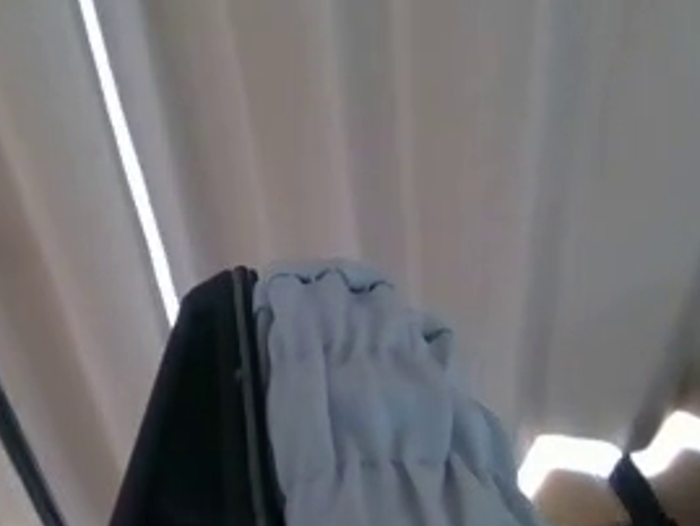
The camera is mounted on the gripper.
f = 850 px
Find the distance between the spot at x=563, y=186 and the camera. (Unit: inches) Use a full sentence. In this image, the depth of the spot at x=563, y=186 is roughly 38 in.
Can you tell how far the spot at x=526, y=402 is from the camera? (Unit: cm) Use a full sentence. The spot at x=526, y=402 sits 119 cm from the camera.
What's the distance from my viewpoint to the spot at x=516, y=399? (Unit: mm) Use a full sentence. From the lens, the spot at x=516, y=399 is about 1160 mm away.
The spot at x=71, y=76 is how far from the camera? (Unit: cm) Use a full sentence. The estimated depth of the spot at x=71, y=76 from the camera is 72 cm.
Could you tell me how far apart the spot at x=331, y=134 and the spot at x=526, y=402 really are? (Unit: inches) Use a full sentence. distance from the spot at x=331, y=134 to the spot at x=526, y=402 is roughly 21 in
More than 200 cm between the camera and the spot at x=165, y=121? No.
